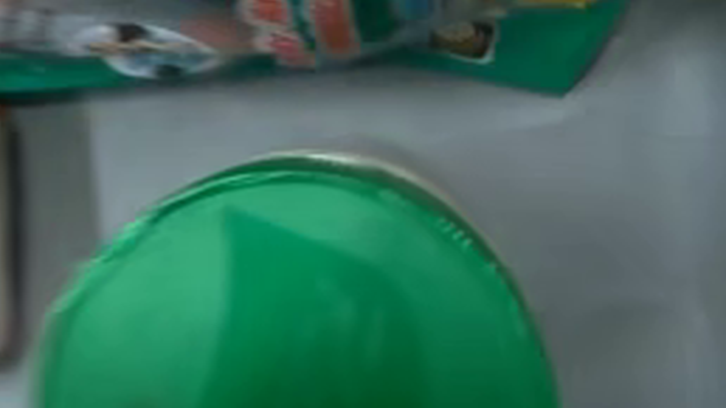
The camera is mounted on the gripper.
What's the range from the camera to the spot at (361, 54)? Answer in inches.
around 6.3 inches
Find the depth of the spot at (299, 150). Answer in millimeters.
around 189 millimeters
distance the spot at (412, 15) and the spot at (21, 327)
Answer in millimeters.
around 112 millimeters
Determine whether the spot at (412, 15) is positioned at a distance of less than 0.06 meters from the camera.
no
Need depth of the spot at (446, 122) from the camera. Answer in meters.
around 0.187 meters
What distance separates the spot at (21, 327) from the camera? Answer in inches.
around 7.7 inches
